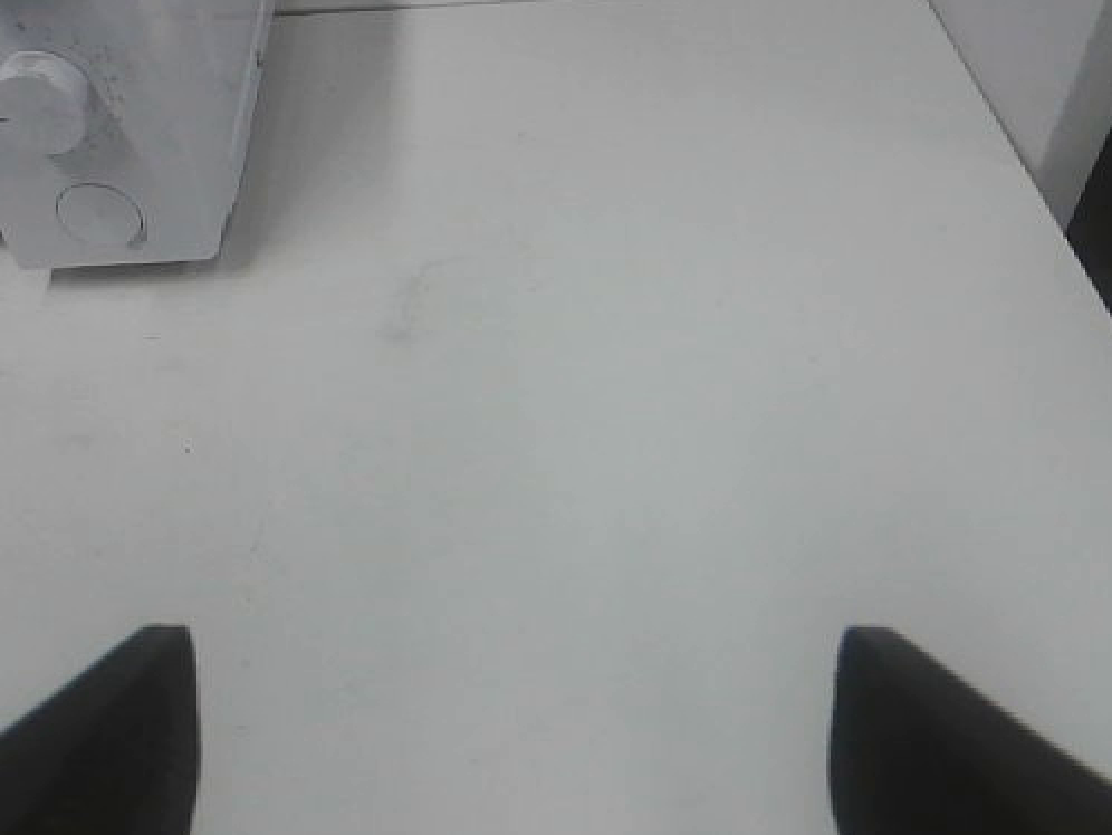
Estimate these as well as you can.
The breadth of the round button seen at x=99, y=215 is about 3.6 cm.
From the look of it, the microwave seen at x=43, y=81 is 42.8 cm from the camera.
